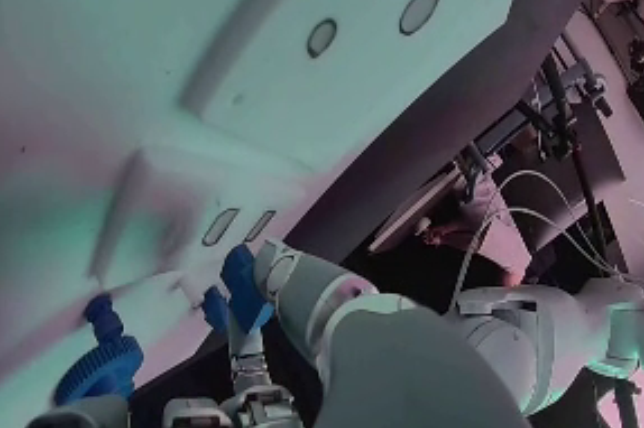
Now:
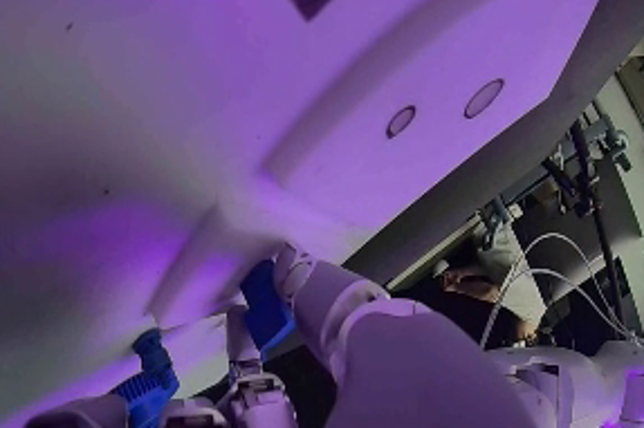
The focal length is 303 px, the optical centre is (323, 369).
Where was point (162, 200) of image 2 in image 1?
[81, 151]
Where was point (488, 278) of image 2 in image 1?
[471, 231]
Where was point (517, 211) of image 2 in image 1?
[497, 161]
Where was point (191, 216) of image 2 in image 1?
[115, 164]
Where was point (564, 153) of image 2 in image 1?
[541, 99]
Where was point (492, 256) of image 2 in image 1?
[474, 208]
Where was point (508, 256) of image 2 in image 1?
[489, 207]
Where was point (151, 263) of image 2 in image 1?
[84, 220]
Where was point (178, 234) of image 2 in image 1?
[105, 186]
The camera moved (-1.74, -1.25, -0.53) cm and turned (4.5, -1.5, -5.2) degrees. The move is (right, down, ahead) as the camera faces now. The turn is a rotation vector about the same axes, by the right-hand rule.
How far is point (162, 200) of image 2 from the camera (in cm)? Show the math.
Same point in image 1: (81, 151)
Lens distortion: too large to triangulate
Depth by eye ≈ 7.0 cm
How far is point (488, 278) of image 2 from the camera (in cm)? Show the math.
Same point in image 1: (471, 231)
Lens distortion: too large to triangulate
Depth by eye ≈ 171.3 cm
